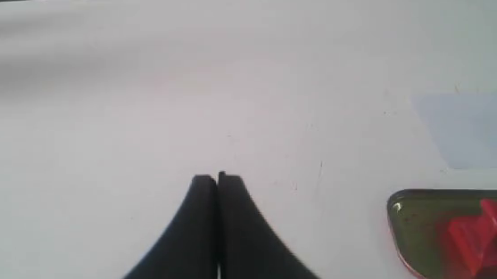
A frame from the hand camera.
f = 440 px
If I push the stamp @ <475, 234> from its right side, will it move away from the centre or toward the centre of the photo?
[a] away from the centre
[b] toward the centre
[b] toward the centre
When adding a border on one side to centre the stamp @ <475, 234>, which side gets the border, right or left?
[a] left
[b] right
[b] right
